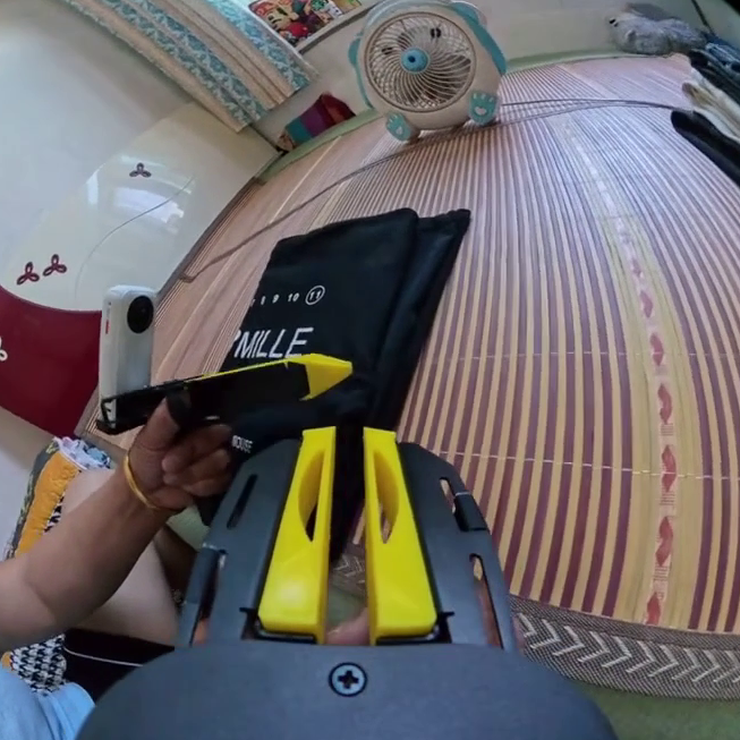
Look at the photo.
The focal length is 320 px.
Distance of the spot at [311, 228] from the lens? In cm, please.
Roughly 64.6 centimetres
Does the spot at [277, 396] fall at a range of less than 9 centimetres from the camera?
No
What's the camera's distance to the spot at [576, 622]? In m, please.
Roughly 0.113 metres
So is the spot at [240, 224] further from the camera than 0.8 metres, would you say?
Yes
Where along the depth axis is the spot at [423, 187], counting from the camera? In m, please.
Roughly 0.492 metres
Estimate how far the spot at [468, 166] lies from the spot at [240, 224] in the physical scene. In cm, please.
Roughly 110.6 centimetres
